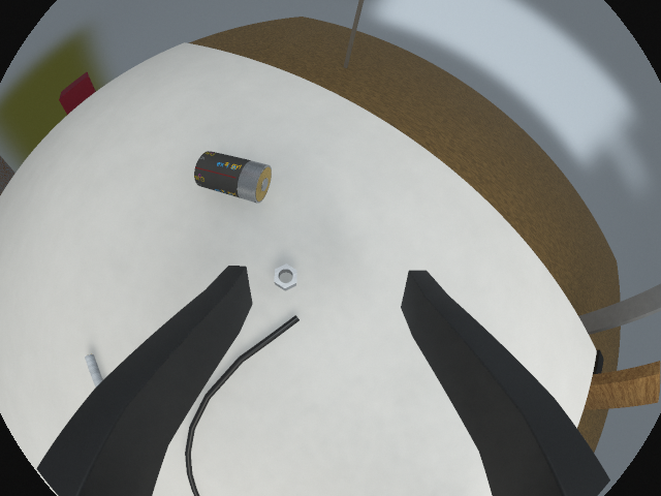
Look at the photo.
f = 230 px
### Find the left/right offset of the battery near x=233, y=176 relative to the tips of the gripper.
Left 7.3 cm.

### Find the left/right offset of the nut relative to the tips of the gripper.
Left 3.3 cm.

### Find the left/right offset of pixel x=96, y=206 relative to the tips of the gripper.
Left 26.3 cm.

